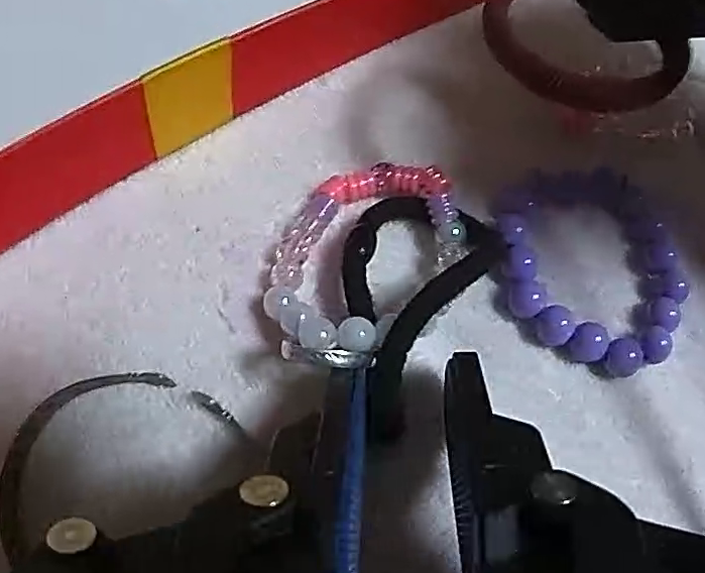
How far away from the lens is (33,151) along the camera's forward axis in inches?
5.18

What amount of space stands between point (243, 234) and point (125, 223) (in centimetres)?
3.2

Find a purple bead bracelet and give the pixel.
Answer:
(590, 268)

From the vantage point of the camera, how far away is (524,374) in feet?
0.459

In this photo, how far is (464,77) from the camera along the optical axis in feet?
0.616

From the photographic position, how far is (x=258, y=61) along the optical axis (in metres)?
0.159

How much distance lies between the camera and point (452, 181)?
0.166m

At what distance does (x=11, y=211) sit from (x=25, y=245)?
0.013 metres

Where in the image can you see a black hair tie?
(398, 289)

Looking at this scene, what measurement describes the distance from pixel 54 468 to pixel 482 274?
11.3 cm

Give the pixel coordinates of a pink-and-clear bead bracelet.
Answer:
(338, 258)

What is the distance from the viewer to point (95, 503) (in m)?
0.122

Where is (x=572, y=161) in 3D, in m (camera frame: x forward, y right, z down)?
(0.172, 0.065, -0.036)

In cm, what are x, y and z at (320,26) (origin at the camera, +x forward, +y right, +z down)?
(16.5, -1.0, -7.3)

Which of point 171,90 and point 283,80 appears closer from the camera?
point 171,90

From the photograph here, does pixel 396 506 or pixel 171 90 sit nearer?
pixel 396 506

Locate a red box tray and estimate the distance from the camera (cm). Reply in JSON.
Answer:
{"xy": [187, 104], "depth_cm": 15.4}

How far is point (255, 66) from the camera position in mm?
160

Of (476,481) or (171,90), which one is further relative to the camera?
(171,90)

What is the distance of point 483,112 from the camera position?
0.180 metres

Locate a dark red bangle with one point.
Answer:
[585, 82]

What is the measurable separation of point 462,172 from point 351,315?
0.179 feet
